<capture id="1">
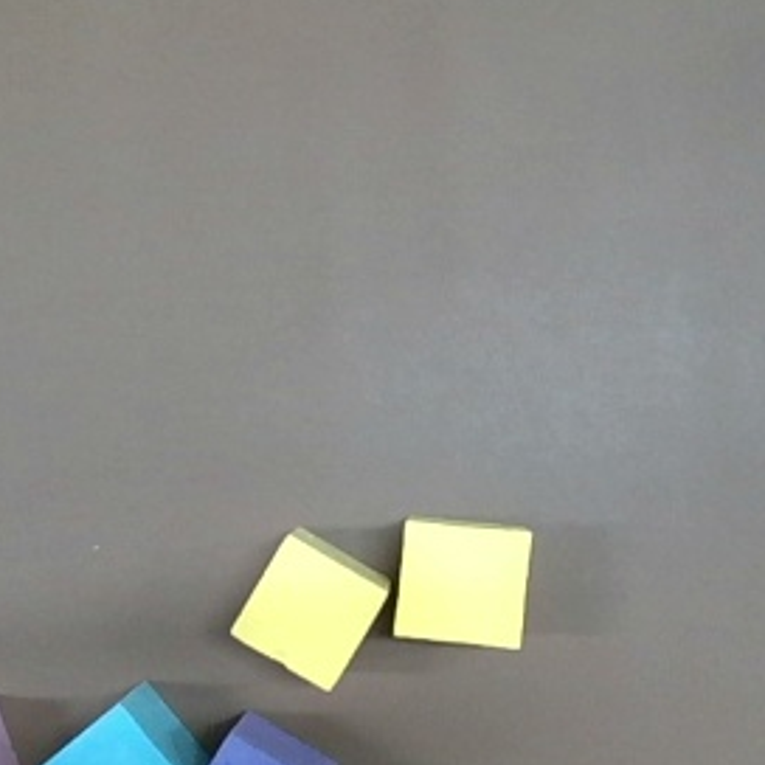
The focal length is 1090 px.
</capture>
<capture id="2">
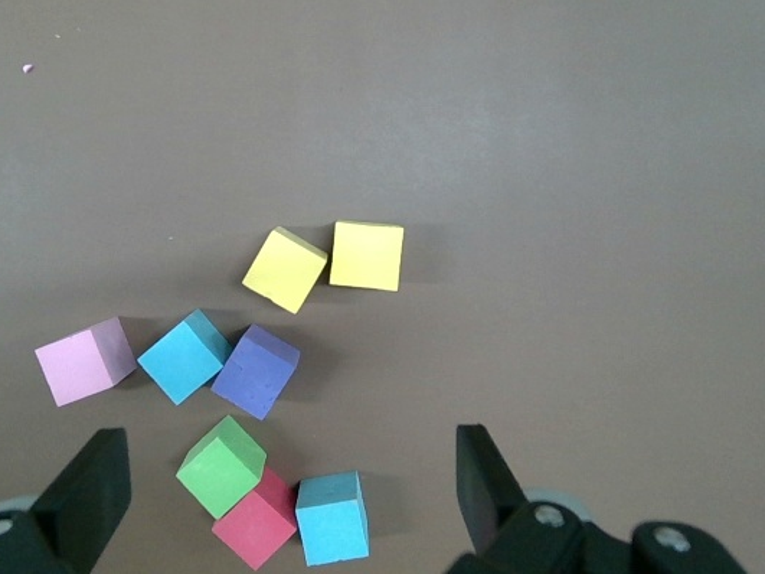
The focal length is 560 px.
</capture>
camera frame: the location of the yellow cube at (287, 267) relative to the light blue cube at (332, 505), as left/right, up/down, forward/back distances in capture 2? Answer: 42 mm left / 233 mm up / 20 mm back
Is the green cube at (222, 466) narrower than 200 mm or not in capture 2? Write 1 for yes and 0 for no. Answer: 1
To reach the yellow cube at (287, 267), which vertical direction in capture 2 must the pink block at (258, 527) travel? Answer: up
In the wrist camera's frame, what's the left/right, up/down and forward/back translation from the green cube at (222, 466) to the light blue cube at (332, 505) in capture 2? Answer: 105 mm right / 40 mm down / 4 mm forward
